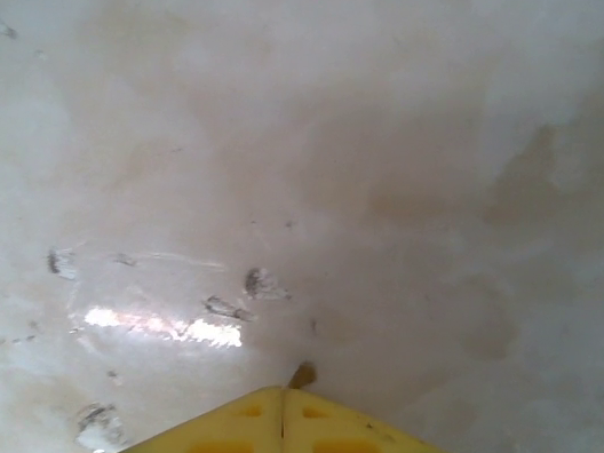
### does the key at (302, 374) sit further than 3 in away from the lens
yep

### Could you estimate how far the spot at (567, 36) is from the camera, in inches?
3.2 in

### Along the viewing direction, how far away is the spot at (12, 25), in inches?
3.6 in

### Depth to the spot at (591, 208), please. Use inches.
3.3 in

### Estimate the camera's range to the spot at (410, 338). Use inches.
3.6 in

